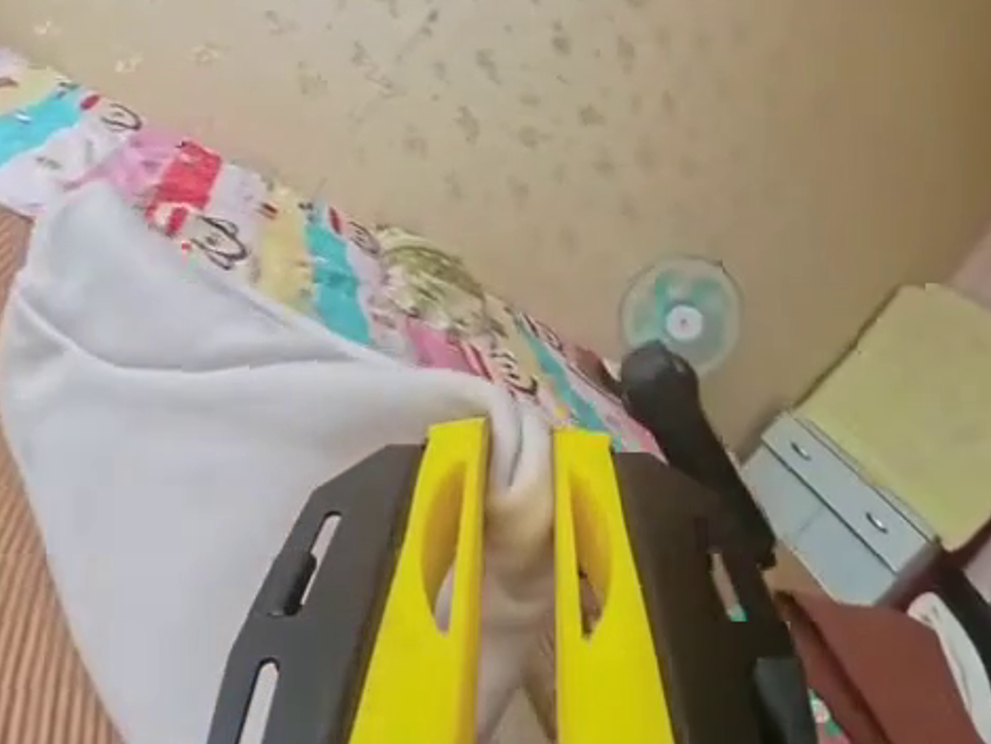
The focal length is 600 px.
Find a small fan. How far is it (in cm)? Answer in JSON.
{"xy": [681, 313], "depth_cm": 183.0}
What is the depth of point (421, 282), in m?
1.404
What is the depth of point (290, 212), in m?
1.331
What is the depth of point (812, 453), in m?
2.506
